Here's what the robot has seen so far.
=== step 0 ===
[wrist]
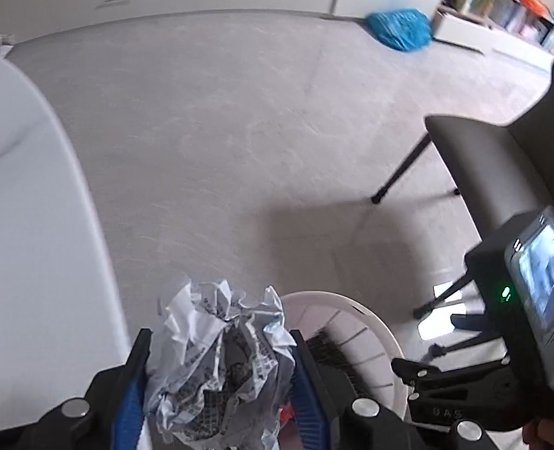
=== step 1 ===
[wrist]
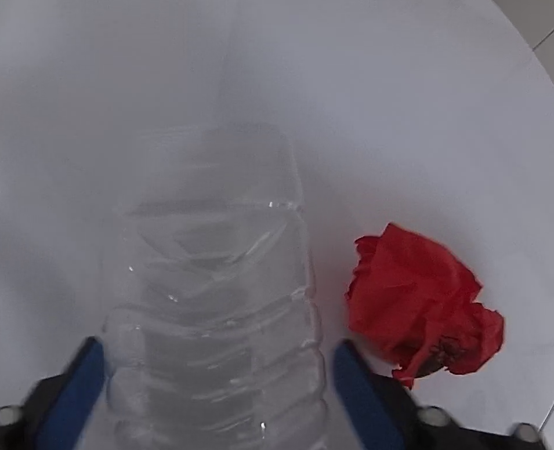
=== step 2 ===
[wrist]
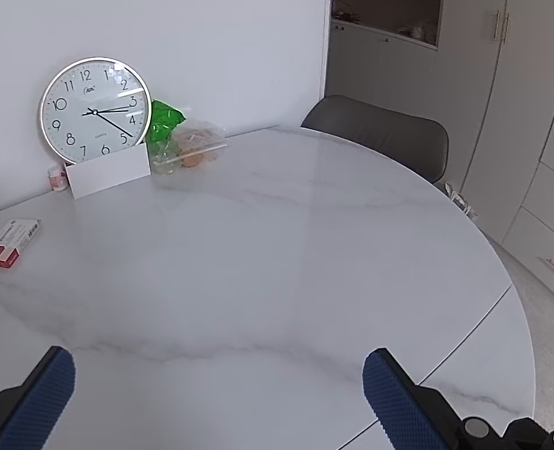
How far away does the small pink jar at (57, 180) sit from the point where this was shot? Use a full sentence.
From the viewpoint of this photo, the small pink jar at (57, 180) is 0.7 m away.
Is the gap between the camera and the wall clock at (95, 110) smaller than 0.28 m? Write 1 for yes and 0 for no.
0
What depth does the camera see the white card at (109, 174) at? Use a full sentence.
From the look of it, the white card at (109, 174) is 0.7 m from the camera.
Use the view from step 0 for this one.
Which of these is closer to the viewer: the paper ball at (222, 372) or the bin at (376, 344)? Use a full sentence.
The nearer to the camera, of the paper ball at (222, 372) and the bin at (376, 344), is the paper ball.
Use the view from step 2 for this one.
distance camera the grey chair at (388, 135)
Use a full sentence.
The grey chair at (388, 135) lies at roughly 1.0 m from the camera.
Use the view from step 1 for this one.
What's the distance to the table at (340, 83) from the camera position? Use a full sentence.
The estimated depth of the table at (340, 83) from the camera is 0.2 m.
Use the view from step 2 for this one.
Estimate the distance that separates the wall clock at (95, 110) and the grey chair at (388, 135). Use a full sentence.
The distance from the wall clock at (95, 110) to the grey chair at (388, 135) is 0.8 m.
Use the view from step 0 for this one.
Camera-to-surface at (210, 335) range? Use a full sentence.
Seen from the camera, the surface at (210, 335) lies at a depth of 0.1 m.
